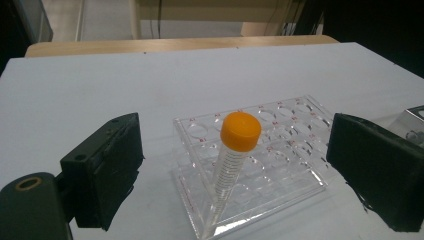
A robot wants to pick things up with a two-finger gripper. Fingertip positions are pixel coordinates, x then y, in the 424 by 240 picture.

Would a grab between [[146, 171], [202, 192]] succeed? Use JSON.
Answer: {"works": false, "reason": "misses"}

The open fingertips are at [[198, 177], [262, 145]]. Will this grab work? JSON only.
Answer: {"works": true}

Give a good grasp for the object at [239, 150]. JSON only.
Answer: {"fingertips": [[185, 167], [266, 145]]}

